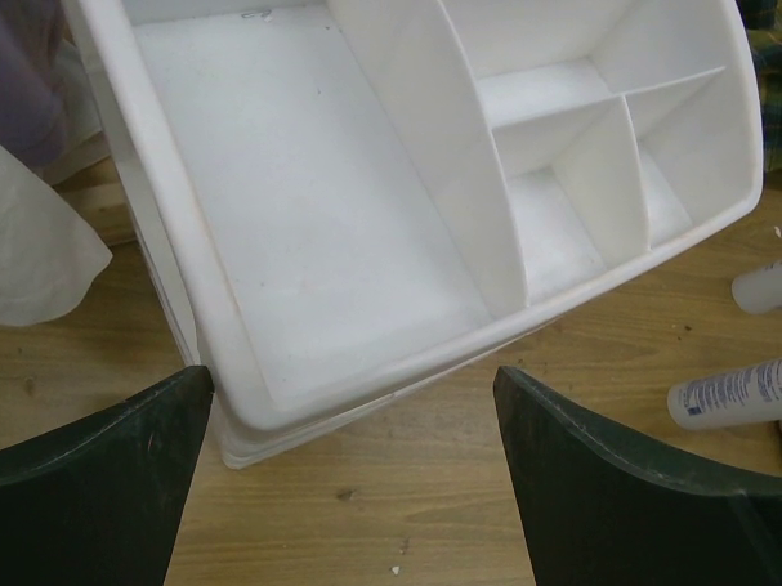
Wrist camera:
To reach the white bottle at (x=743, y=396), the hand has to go right.
